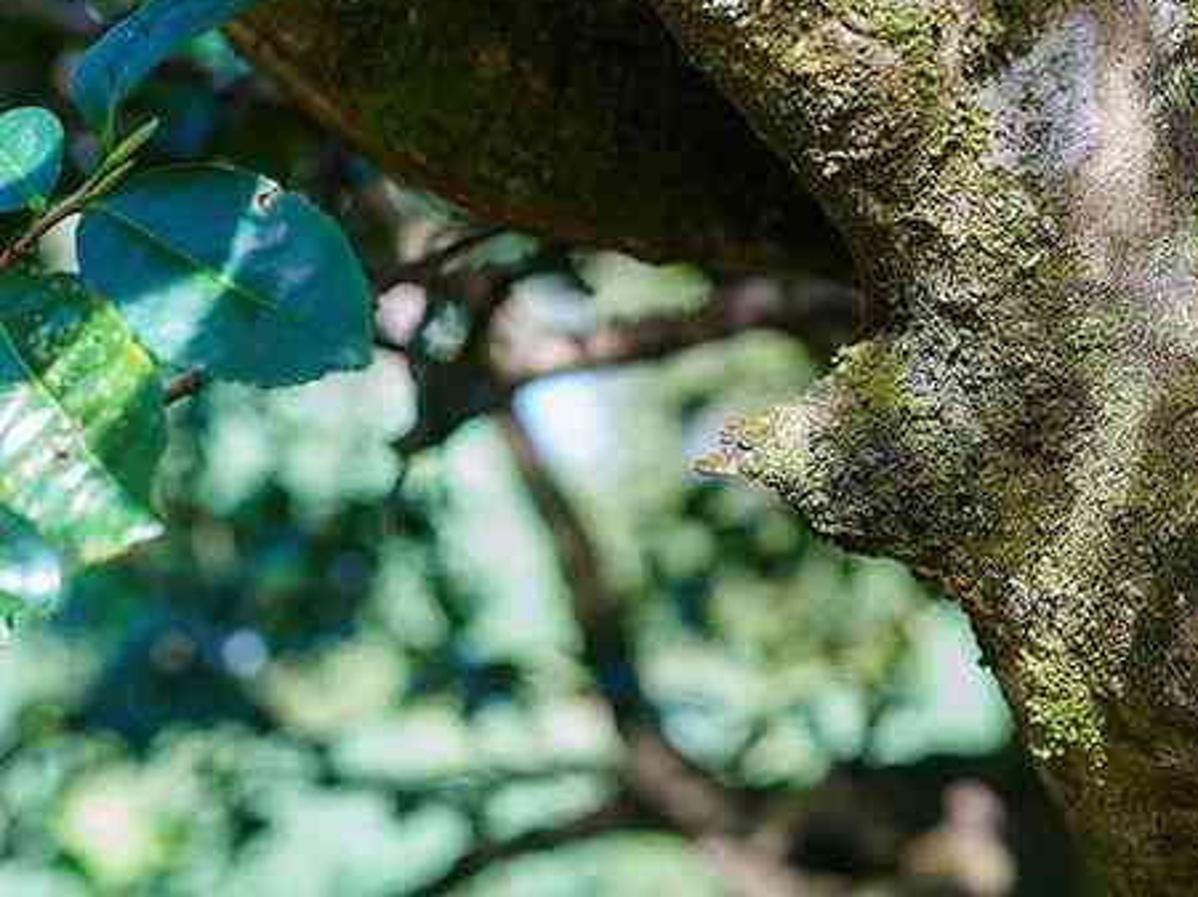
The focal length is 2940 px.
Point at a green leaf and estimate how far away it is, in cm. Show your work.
Pixel: (230, 275)
Edge pixels: (86, 214), (371, 336)
Span in pixels = sqrt((371 - 86)^2 + (336 - 214)^2) = 310 px
Real span: about 7.0 cm
Depth = focal length * real span / span in pixels = 2940 * 7.0 / 310 = 66.4 cm
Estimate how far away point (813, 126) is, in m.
0.689
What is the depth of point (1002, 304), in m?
0.679
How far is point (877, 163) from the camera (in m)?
0.688
